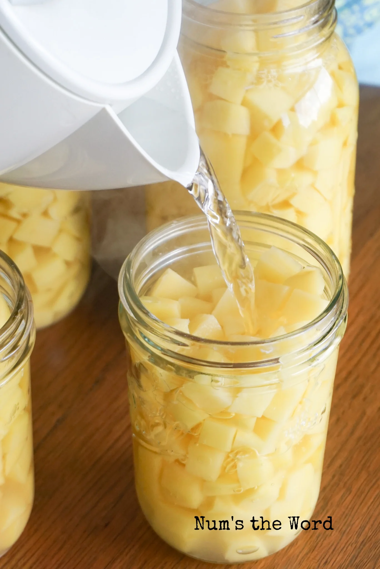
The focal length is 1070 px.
Relative to the camera, the short glass jar near (x=227, y=403) sits at a depth of 37.7 cm.
Measured along its longest side, the larger of the short glass jar near (x=227, y=403) and the jar mouth near (x=267, y=346) is the short glass jar.
The width of the short glass jar near (x=227, y=403) is 7.4 cm.
